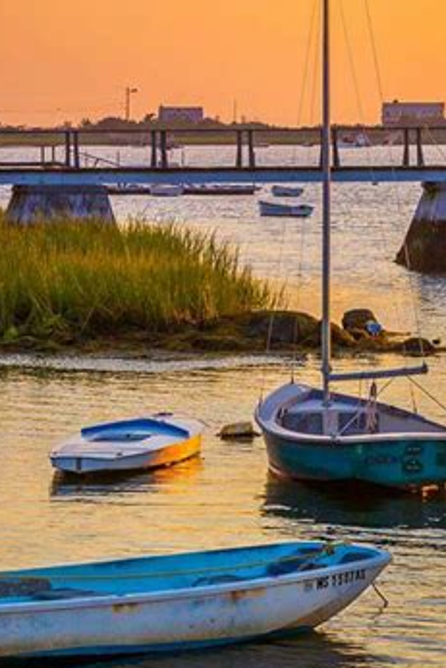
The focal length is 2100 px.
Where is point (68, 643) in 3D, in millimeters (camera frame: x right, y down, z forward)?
(-1371, 2749, 18649)

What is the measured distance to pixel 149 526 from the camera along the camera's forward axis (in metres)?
26.0

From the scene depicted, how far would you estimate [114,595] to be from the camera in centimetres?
1879

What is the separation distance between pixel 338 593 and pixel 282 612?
23.2 inches

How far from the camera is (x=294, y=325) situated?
4666cm

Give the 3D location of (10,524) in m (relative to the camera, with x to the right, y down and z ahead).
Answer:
(-2.66, 2.38, 26.24)

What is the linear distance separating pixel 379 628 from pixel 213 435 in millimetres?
13488

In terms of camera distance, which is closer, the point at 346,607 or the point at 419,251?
the point at 346,607

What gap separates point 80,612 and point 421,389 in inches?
914

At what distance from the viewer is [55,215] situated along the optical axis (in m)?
69.1

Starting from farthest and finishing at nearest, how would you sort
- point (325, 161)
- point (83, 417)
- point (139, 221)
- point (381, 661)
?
point (139, 221), point (83, 417), point (325, 161), point (381, 661)

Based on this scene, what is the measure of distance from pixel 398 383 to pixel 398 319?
1450cm

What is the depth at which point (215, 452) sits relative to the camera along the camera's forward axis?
32.2 meters

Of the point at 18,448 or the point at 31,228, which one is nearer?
the point at 18,448

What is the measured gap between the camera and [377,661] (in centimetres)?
1932

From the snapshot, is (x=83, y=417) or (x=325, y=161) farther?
(x=83, y=417)

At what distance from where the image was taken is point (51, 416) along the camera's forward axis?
36.4 meters

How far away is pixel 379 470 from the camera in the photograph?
27.9 metres

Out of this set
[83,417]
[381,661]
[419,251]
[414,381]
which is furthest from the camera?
[419,251]

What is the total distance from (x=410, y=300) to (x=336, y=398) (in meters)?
34.4

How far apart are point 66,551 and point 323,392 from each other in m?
6.39

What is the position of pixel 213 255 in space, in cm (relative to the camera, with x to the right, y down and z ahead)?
(-24, -196, 5261)

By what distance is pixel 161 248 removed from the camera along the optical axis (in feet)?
171
